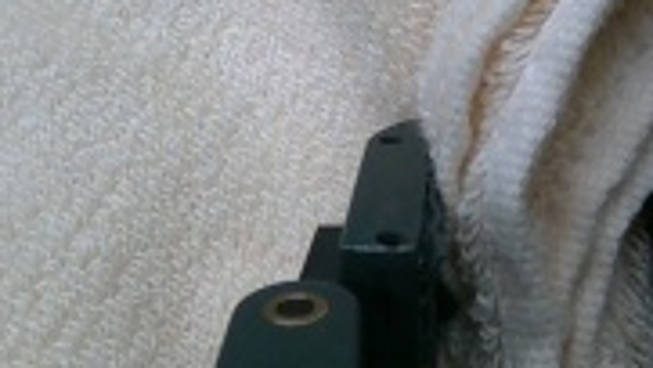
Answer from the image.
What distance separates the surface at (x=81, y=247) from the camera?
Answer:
around 10.9 cm
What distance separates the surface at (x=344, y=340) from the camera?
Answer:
around 6.7 cm
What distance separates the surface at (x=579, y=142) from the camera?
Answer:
around 7.7 cm
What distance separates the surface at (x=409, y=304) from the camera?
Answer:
around 7.5 cm
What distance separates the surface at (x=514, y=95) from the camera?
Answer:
around 7.6 cm
